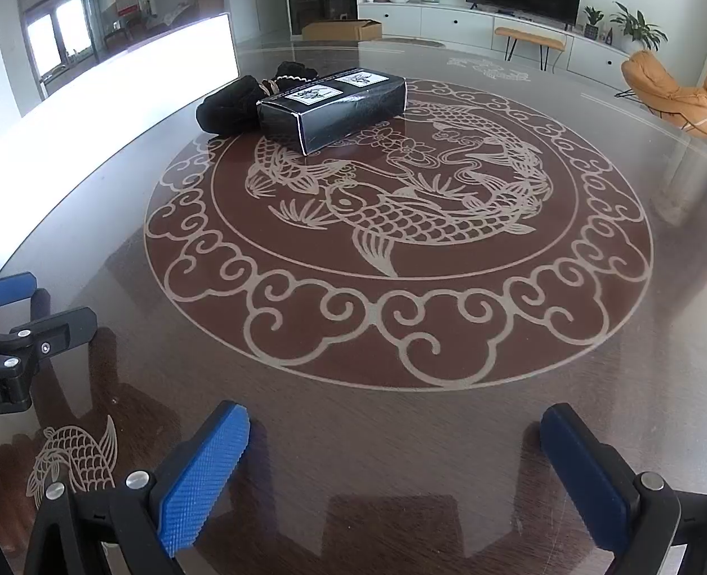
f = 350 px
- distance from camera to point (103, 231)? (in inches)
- 8.1 in
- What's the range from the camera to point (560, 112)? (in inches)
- 10.8 in
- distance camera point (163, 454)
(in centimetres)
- 10.9 cm
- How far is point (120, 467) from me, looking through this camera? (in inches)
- 4.1 in
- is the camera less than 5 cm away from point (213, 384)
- no
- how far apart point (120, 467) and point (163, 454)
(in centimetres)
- 2.5 cm
